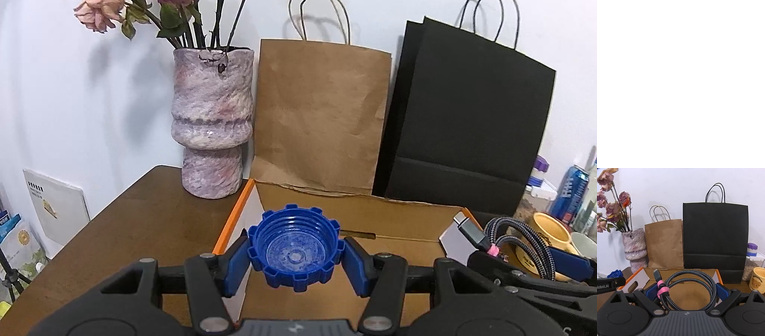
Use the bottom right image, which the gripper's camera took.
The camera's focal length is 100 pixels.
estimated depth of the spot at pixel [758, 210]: 33.3 cm
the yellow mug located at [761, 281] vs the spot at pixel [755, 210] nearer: the yellow mug located at [761, 281]
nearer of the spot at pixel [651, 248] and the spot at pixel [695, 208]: the spot at pixel [695, 208]
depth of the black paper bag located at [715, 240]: 33.6 cm
